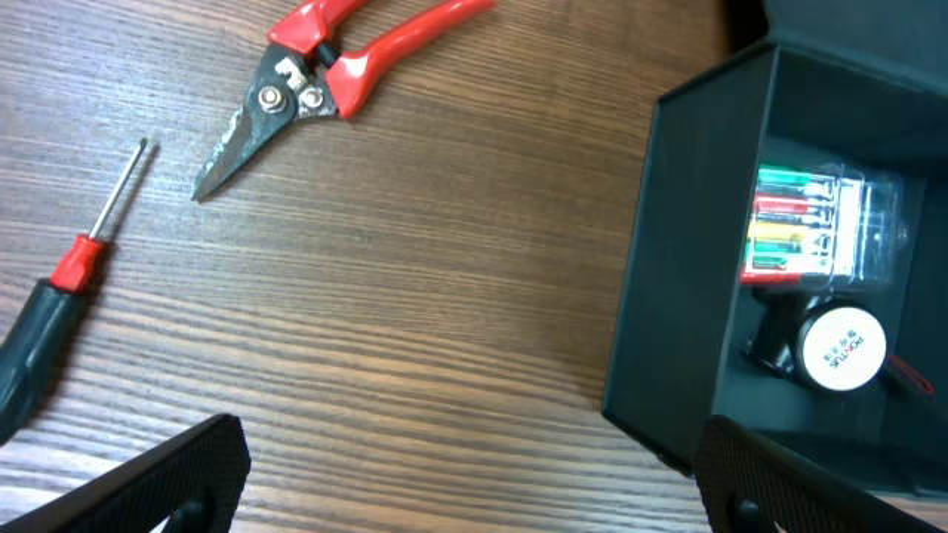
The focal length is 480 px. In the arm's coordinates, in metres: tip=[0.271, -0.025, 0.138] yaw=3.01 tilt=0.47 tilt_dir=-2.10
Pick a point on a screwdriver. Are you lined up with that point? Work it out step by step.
Screwdriver: pixel (34, 347)
Going straight down, the gripper lands at: (415, 325)
Gap right in the image ≈ -0.162 m
Gap up in the image ≈ -0.004 m
Image right, in the arm's axes = (cos(yaw), sin(yaw)) = (cos(3.01), sin(3.01)) = (-0.991, 0.131)
Image up, in the arm's axes = (-sin(yaw), cos(yaw)) = (-0.131, -0.991)
Move = gap right · image right + gap up · image up = -0.162 · (-0.991, 0.131) + (-0.004) · (-0.131, -0.991) = (0.161, -0.017) m
New position = tip + move = (0.271, -0.025) + (0.161, -0.017) = (0.432, -0.042) m
Length of the move = √(0.161² + (-0.017)²) = 0.162 m
Lined up (within 0.02 m)? 0.162 ≥ 0.02, so no
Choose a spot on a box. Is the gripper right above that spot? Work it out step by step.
Box: pixel (827, 95)
Going straight down, the gripper lands at: (415, 325)
Gap right in the image ≈ 0.188 m
Gap up in the image ≈ 0.113 m
Image right, in the arm's axes = (cos(yaw), sin(yaw)) = (cos(3.01), sin(3.01)) = (-0.991, 0.131)
Image up, in the arm's axes = (-sin(yaw), cos(yaw)) = (-0.131, -0.991)
Move = gap right · image right + gap up · image up = 0.188 · (-0.991, 0.131) + 0.113 · (-0.131, -0.991) = (-0.201, -0.087) m
New position = tip + move = (0.271, -0.025) + (-0.201, -0.087) = (0.070, -0.112) m
Length of the move = √((-0.201)² + (-0.087)²) = 0.219 m
Lined up (within 0.02 m)? 0.219 ≥ 0.02, so no
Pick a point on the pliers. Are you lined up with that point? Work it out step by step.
Pliers: pixel (291, 95)
Going straight down, the gripper lands at: (415, 325)
Gap right in the image ≈ -0.059 m
Gap up in the image ≈ 0.109 m
Image right, in the arm's axes = (cos(yaw), sin(yaw)) = (cos(3.01), sin(3.01)) = (-0.991, 0.131)
Image up, in the arm's axes = (-sin(yaw), cos(yaw)) = (-0.131, -0.991)
Move = gap right · image right + gap up · image up = -0.059 · (-0.991, 0.131) + 0.109 · (-0.131, -0.991) = (0.044, -0.116) m
New position = tip + move = (0.271, -0.025) + (0.044, -0.116) = (0.315, -0.141) m
Length of the move = √(0.044² + (-0.116)²) = 0.124 m
Lined up (within 0.02 m)? 0.124 ≥ 0.02, so no
